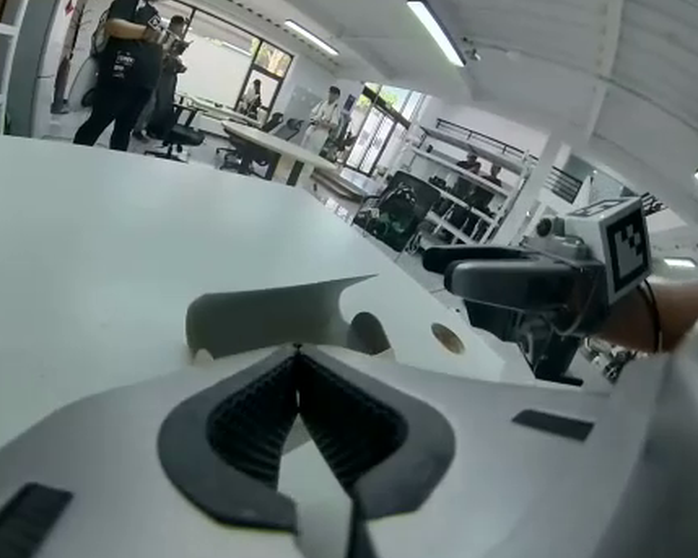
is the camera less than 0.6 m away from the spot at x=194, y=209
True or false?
True.
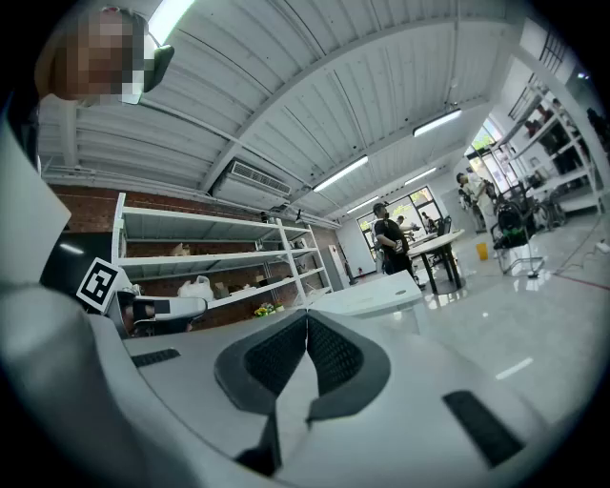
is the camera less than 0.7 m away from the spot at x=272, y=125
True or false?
False.
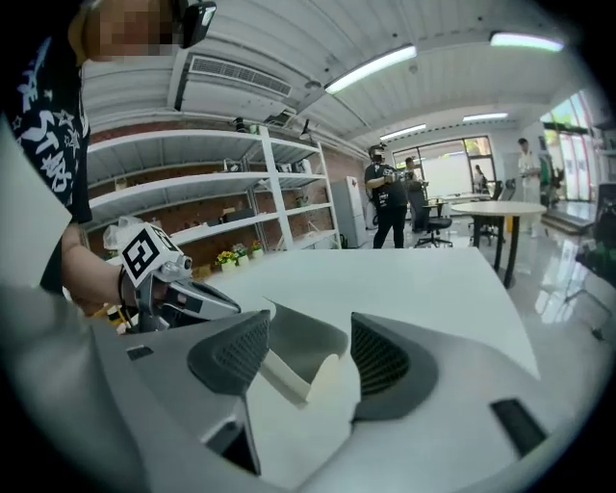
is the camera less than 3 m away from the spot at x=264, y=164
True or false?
True.
